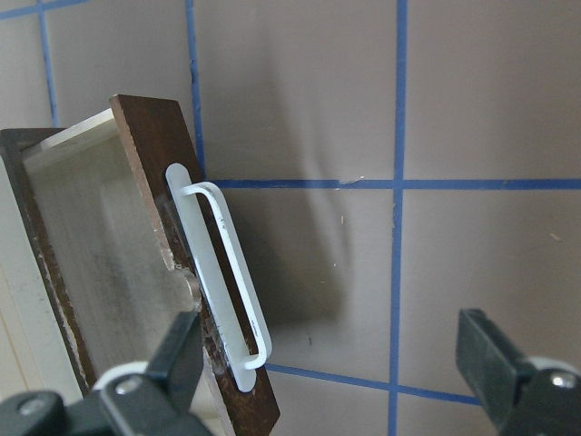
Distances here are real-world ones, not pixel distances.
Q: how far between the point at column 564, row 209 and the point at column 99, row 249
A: That's roughly 17.5 inches.
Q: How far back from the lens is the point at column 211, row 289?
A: Looks like 13.8 inches.
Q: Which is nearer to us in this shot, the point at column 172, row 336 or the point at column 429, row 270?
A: The point at column 172, row 336 is nearer.
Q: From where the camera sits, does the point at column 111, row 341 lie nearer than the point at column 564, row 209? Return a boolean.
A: false
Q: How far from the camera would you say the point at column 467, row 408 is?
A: Depth: 18.1 inches.
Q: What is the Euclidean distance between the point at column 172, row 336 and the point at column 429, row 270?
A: Close to 14.1 inches.
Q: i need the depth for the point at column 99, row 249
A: About 16.8 inches.
